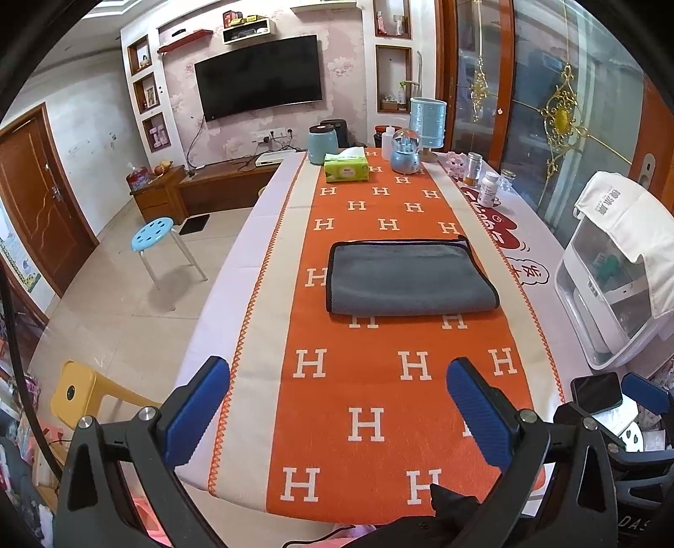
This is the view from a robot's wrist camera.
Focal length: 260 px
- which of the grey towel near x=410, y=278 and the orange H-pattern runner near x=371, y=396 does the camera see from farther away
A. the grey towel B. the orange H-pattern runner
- A. the grey towel
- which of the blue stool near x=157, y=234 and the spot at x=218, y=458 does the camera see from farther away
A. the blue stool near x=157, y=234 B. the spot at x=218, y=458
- A. the blue stool near x=157, y=234
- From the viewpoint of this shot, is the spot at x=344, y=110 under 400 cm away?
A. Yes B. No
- A. Yes
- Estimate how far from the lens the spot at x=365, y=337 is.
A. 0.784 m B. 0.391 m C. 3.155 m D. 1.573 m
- B. 0.391 m
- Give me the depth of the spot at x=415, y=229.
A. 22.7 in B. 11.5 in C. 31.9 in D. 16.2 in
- A. 22.7 in
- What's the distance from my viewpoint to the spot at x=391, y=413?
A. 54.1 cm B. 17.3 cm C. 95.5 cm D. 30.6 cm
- D. 30.6 cm
